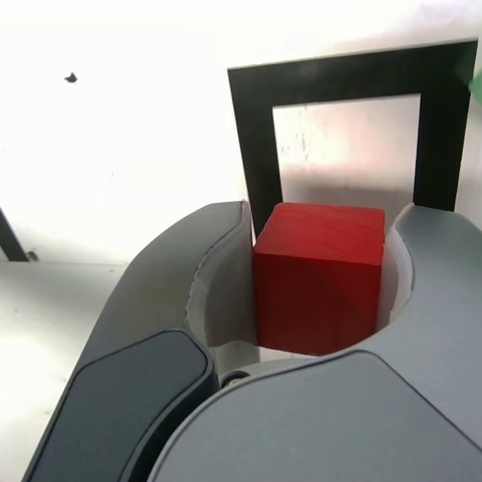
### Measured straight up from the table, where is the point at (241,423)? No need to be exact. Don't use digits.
fourteen centimetres

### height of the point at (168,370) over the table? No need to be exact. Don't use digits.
fourteen centimetres

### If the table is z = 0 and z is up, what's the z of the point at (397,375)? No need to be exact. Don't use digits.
thirteen centimetres

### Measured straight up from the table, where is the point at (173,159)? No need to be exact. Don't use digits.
zero centimetres

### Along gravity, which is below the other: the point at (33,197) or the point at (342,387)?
the point at (33,197)

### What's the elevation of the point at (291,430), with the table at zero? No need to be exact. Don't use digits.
fourteen centimetres

